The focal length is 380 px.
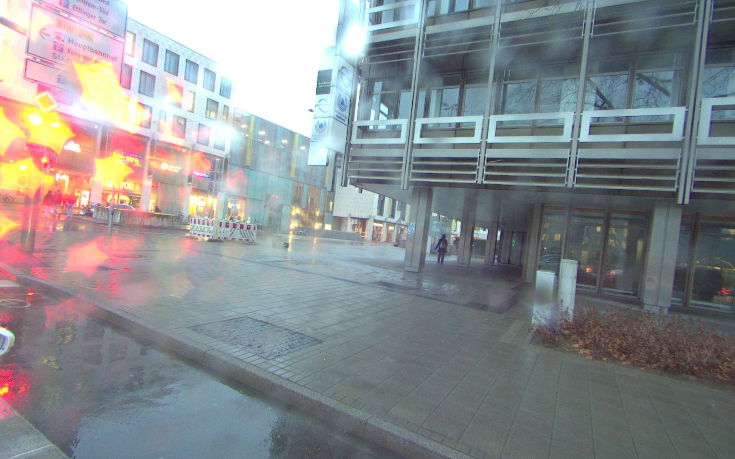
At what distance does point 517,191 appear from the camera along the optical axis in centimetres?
1243

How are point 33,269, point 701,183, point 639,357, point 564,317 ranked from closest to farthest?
point 639,357 → point 564,317 → point 33,269 → point 701,183

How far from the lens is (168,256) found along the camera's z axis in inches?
446

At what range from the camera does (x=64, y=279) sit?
6775 mm

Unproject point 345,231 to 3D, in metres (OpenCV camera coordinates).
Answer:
(-4.32, -1.54, 69.80)

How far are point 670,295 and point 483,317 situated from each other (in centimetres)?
682

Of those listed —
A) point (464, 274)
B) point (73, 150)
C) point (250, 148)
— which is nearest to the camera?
point (464, 274)

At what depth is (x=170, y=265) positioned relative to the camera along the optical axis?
983 centimetres

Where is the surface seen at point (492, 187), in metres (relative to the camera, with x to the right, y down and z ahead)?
(4.07, -1.68, 12.52)

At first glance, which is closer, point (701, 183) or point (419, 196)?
point (701, 183)

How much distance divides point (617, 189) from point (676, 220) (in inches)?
78.7

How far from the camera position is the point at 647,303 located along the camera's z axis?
10788 mm

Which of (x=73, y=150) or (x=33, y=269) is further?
(x=73, y=150)

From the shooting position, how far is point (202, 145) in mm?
50040

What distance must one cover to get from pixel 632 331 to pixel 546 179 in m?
6.89

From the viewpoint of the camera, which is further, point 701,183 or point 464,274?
point 464,274

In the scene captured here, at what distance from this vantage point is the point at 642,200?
11317mm

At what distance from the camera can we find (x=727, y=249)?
2508cm

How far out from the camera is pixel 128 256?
419 inches

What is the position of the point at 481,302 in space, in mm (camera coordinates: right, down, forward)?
(2766, 1493, 9323)

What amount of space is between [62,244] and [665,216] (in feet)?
58.1

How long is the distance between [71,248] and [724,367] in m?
14.7

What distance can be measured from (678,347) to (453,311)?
11.8ft
